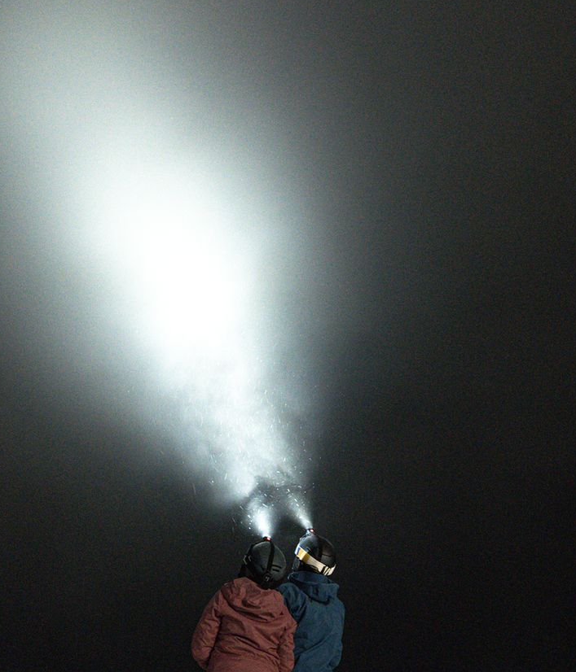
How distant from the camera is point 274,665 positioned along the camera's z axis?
493 cm

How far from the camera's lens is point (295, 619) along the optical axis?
17.9ft

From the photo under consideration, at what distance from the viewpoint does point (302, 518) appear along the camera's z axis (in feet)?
25.5

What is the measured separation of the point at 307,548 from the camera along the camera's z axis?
590 cm

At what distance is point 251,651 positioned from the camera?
4.83 meters
